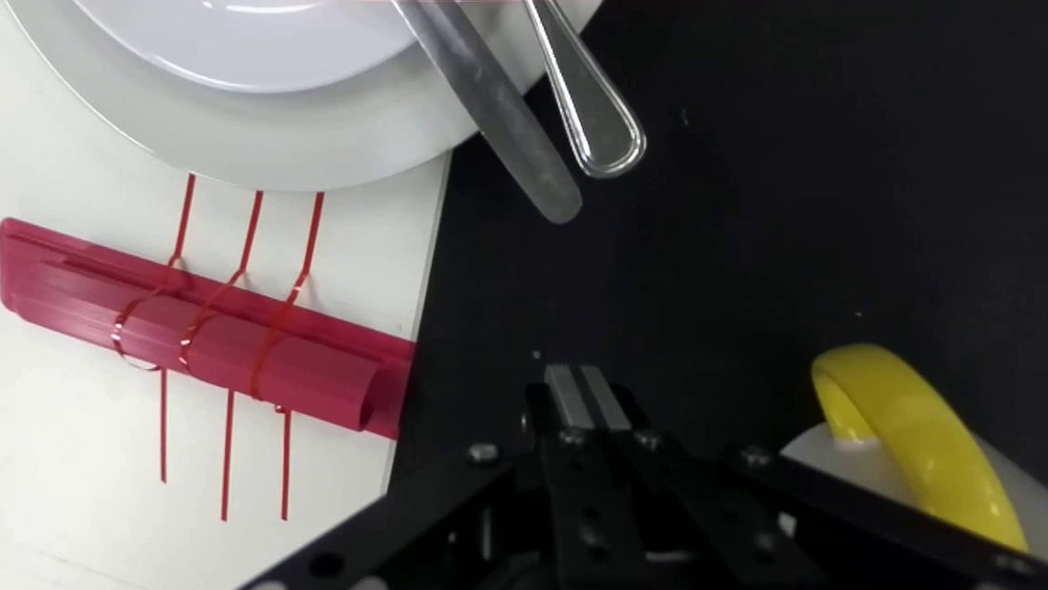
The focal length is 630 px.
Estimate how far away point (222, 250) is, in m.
0.251
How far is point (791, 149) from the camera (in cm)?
19.2
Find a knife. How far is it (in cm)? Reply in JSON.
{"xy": [445, 33], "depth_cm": 17.7}
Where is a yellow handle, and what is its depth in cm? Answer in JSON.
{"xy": [878, 401], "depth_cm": 14.7}
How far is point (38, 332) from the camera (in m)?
0.286
